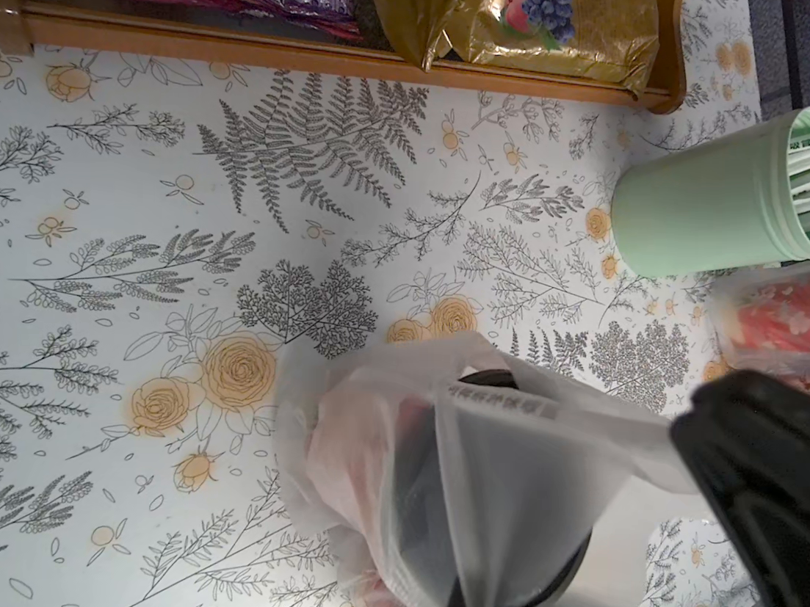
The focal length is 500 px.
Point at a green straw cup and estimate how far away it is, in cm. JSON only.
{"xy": [703, 208], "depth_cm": 38.8}
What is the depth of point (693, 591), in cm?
50.7
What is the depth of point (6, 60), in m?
0.237
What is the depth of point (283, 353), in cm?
30.2
